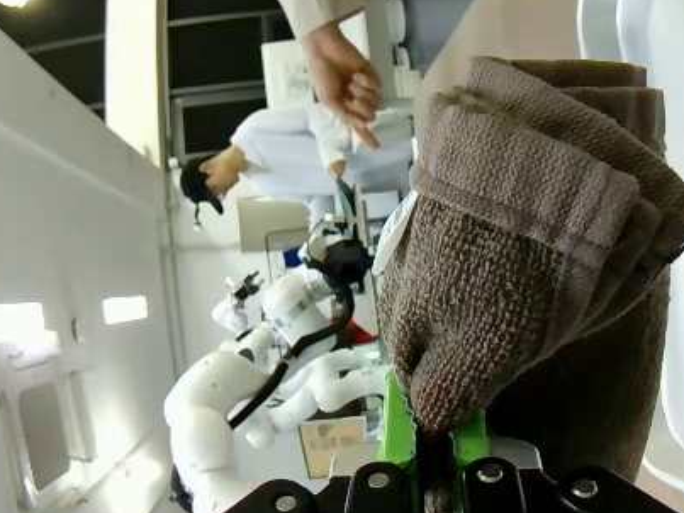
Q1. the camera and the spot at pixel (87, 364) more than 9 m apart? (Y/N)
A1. N

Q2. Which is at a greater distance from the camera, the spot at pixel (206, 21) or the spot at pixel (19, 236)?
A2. Of the spot at pixel (206, 21) and the spot at pixel (19, 236), the more remote from the camera is the spot at pixel (206, 21).

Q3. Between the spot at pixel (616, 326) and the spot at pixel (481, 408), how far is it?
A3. The spot at pixel (481, 408) and the spot at pixel (616, 326) sit about 0.041 m from each other.

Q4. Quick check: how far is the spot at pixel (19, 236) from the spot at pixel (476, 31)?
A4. The 3D distance between the spot at pixel (19, 236) and the spot at pixel (476, 31) comes to 3.018 m.

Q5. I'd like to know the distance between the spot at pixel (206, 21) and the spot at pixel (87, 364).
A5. Measured point to point, the spot at pixel (206, 21) and the spot at pixel (87, 364) are 3.610 m apart.

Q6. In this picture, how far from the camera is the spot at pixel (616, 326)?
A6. Looking through the camera, the spot at pixel (616, 326) is about 0.138 m away.

